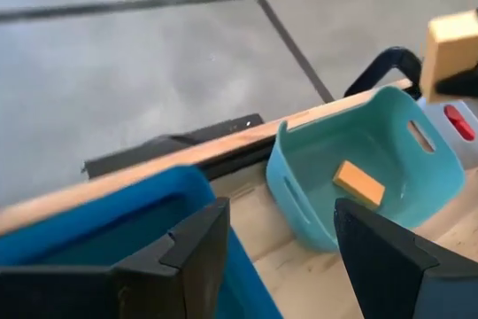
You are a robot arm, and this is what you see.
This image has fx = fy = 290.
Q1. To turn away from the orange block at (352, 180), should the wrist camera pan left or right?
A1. left

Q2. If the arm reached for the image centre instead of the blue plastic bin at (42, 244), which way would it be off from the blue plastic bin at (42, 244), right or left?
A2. right

